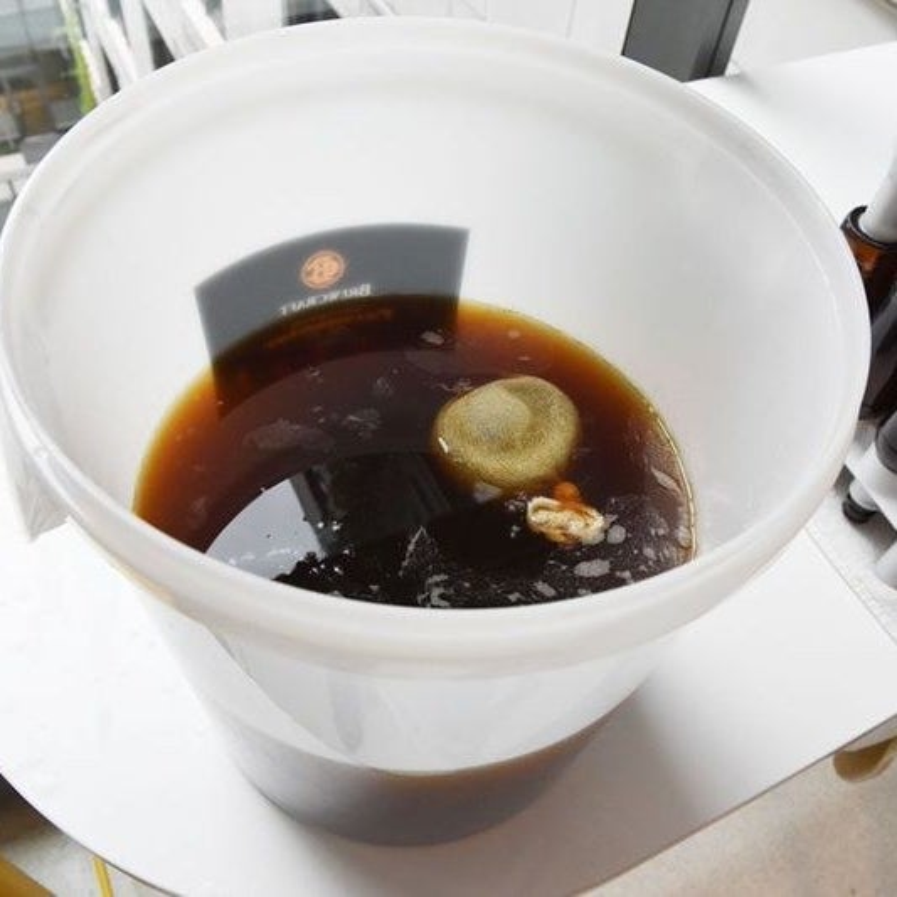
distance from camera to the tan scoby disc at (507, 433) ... 79.7cm
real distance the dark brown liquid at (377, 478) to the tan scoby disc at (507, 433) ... 7.0cm
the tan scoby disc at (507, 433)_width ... 7.3cm
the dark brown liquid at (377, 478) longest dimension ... 26.0cm
